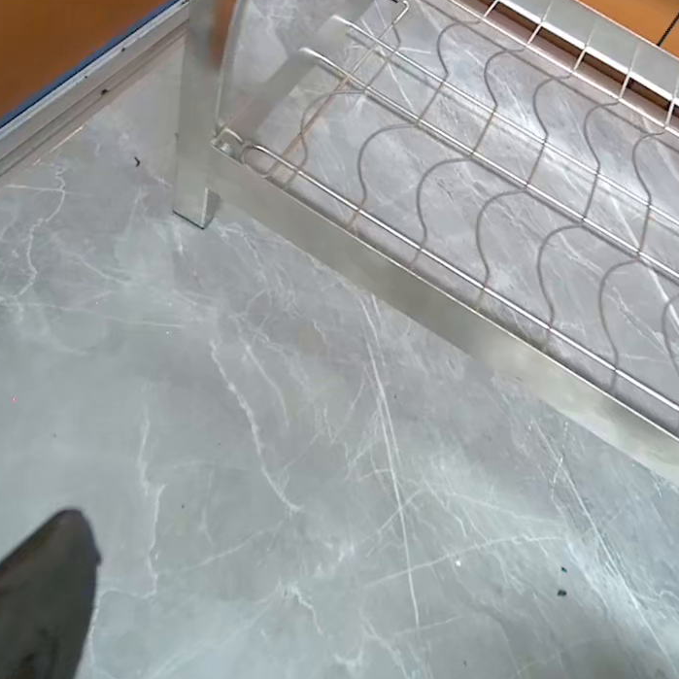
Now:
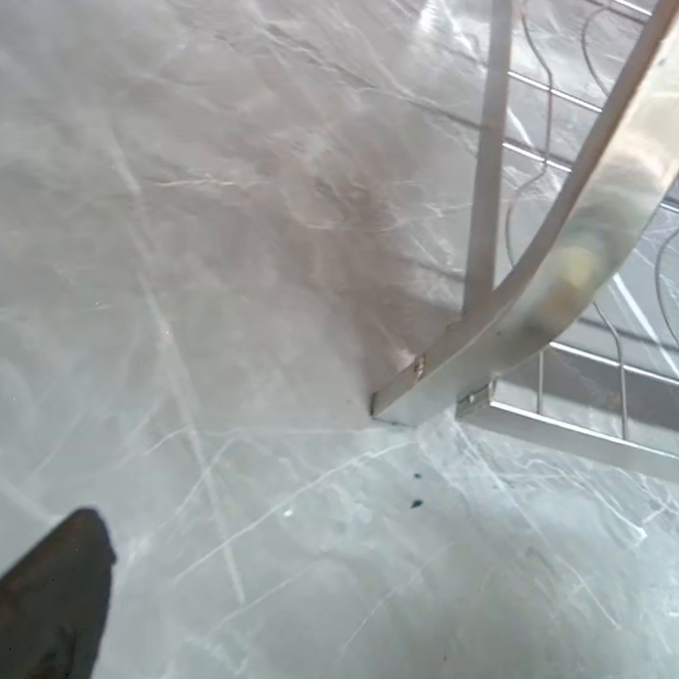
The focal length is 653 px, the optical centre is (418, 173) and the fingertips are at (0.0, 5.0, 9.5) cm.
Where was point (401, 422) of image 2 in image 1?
[554, 518]
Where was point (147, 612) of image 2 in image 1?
[348, 602]
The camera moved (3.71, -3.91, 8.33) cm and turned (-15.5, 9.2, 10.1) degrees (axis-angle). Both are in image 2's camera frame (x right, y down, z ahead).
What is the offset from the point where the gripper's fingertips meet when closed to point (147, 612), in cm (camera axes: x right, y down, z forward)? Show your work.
Match in image 1: (348, 602)
Lens distortion: small
Without the rotation = (348, 602) rotated by (15.5, -9.2, -10.1) degrees = (310, 402)
Parallax in y = 402 - 612 = -210 px
Pixels from centre = 402 - 173 = 229 px
Depth = (focal length × move down - pixels from centre × move ahead) / parallax = (653 × (-3.91) - 229 × 8.33) / (-210) = (-2553.23 - 1907.57) / (-210) = -4460.8 / (-210) = 21.2 cm
Right of the camera ≈ -8.8 cm
Down from the camera ≈ 13.4 cm
From the fingertips = (right, down, depth) - fingertips = (-8.8, 13.4, 21.2) - (0.0, 5.0, 9.5) = (-8.8, 8.4, 11.7) cm
Between the fingers? no
